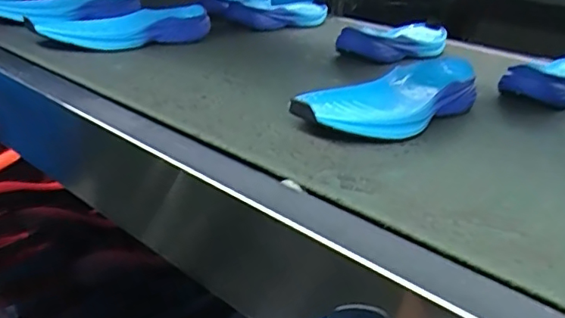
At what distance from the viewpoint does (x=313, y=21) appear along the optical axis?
1.17 m

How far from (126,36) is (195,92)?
0.729 feet

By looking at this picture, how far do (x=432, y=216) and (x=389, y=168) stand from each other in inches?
3.34

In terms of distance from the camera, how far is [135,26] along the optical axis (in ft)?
2.61

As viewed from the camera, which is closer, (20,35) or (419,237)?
(419,237)

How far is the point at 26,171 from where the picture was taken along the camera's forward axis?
128.0 cm

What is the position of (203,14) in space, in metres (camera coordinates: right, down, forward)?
(-0.128, -0.235, 0.885)

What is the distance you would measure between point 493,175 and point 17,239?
39.00 inches

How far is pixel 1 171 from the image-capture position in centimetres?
126.9

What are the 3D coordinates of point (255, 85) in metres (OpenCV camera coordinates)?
(-0.033, -0.089, 0.661)

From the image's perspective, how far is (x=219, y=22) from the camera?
99.7 cm

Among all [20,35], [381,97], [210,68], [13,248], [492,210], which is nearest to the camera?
[492,210]

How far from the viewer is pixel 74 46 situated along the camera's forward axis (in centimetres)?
72.9

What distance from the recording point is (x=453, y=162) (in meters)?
0.50

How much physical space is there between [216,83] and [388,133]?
224mm

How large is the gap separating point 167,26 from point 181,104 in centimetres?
29.9

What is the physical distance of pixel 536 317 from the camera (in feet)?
0.94

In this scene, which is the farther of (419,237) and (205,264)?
(205,264)

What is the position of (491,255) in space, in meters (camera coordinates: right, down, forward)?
(0.135, 0.062, 0.352)

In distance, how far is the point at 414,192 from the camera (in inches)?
16.78

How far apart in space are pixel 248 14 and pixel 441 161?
2.127 feet

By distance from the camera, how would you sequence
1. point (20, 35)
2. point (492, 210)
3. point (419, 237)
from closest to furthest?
point (419, 237) < point (492, 210) < point (20, 35)

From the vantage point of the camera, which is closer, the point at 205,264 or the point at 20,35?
the point at 205,264
